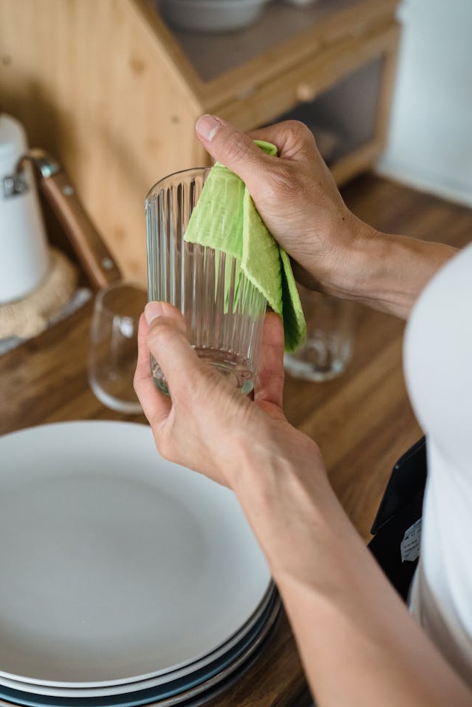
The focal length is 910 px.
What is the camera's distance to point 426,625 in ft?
1.81

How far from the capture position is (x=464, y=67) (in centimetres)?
142

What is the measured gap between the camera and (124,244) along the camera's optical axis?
1155 mm

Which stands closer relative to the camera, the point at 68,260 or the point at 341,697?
the point at 341,697

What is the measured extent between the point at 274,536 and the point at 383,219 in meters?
0.94

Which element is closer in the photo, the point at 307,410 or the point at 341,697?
the point at 341,697

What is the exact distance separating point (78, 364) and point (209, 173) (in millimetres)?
401

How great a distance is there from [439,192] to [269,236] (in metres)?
0.86

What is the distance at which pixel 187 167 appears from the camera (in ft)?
3.40

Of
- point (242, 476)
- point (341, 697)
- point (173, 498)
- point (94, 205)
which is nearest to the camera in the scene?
point (341, 697)

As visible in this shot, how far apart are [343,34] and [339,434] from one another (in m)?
0.63

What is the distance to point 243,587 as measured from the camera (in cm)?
71

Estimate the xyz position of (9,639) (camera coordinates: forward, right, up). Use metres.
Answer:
(0.66, -0.16, -0.21)

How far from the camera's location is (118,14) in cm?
102

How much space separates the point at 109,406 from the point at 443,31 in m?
0.85

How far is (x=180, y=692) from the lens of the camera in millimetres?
638

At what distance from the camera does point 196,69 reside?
1057mm

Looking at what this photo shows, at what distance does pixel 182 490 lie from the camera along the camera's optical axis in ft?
2.65

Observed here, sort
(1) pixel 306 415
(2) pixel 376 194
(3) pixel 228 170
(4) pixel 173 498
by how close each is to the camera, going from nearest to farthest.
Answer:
1. (3) pixel 228 170
2. (4) pixel 173 498
3. (1) pixel 306 415
4. (2) pixel 376 194

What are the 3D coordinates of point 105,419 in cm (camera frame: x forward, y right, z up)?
(94, -13, -7)

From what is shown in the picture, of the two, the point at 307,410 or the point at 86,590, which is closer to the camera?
the point at 86,590

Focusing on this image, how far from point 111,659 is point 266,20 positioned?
0.89 metres

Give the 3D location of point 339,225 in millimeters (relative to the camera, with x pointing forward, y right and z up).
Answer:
(723, 82, 102)
